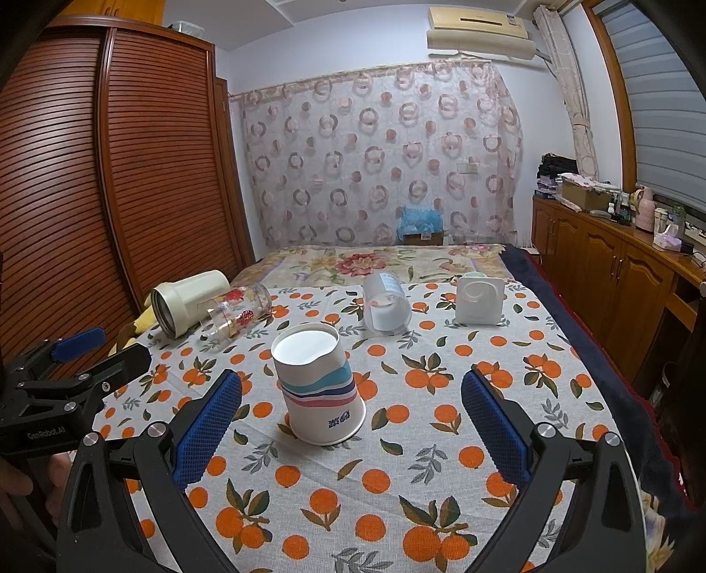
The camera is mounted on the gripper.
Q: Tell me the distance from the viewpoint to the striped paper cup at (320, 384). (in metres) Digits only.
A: 0.186
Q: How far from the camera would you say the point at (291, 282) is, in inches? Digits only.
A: 47.5
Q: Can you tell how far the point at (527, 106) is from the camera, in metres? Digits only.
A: 1.422
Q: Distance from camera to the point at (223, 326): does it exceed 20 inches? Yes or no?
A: no
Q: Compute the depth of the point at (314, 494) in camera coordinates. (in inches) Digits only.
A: 6.4
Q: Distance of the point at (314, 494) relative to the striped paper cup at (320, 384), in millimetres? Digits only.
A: 89
